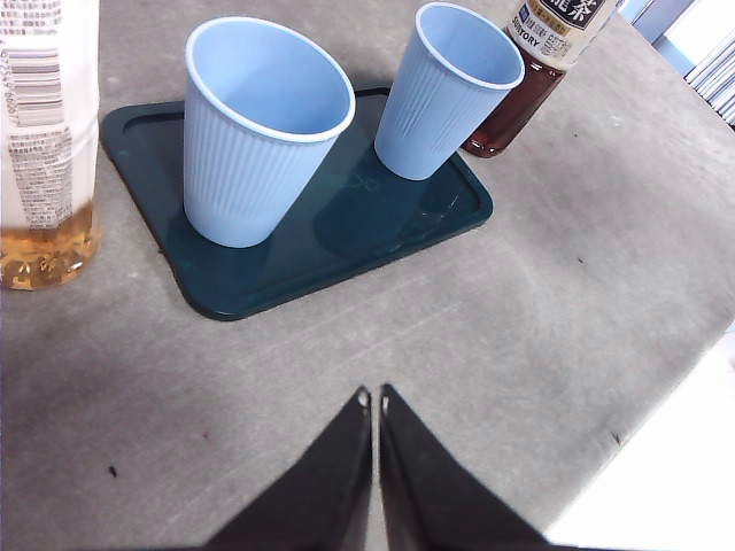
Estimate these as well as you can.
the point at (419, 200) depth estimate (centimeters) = 41.2
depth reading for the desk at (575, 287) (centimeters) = 44.0
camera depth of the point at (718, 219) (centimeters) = 61.0
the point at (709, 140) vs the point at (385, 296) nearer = point at (385, 296)
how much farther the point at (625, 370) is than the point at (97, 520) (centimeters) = 18.5
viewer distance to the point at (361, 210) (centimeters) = 38.1
